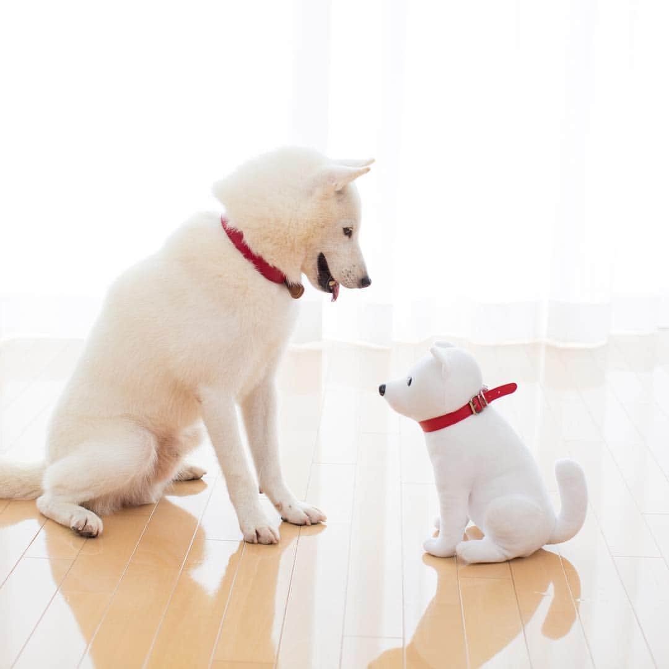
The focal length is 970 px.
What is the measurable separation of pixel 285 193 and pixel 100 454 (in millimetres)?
729

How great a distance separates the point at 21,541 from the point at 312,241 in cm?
96

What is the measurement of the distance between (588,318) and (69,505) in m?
2.24

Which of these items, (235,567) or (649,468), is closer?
(235,567)

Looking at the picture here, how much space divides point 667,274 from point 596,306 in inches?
17.3

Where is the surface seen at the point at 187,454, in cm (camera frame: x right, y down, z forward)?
(-37, 30, 241)

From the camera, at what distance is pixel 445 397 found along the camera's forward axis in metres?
2.09

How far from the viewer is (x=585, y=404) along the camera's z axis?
3170mm

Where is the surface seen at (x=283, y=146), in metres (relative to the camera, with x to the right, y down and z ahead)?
(-0.11, -0.42, 2.15)

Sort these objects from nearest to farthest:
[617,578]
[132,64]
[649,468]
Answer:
[617,578] → [649,468] → [132,64]

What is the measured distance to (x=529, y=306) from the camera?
3.83 metres

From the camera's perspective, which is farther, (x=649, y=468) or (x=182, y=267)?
(x=649, y=468)

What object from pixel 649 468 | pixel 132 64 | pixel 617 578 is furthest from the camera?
pixel 132 64

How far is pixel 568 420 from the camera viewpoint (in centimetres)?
302

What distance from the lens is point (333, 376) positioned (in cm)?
341

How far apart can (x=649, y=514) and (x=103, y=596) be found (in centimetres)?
132

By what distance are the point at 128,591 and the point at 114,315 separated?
642 millimetres

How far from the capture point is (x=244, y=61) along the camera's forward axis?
354 centimetres

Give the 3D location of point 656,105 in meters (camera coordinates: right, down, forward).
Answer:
(1.24, -0.88, 3.73)

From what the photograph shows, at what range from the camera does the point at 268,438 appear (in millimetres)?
2379

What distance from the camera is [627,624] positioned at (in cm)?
192

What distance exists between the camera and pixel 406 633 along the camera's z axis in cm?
189

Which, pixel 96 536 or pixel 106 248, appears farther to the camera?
pixel 106 248
